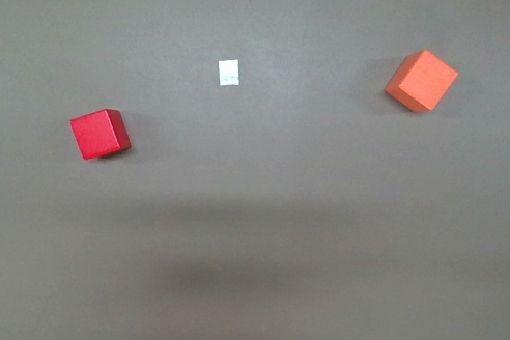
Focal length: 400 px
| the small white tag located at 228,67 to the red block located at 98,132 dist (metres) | 0.18 |
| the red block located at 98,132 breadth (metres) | 0.06 |
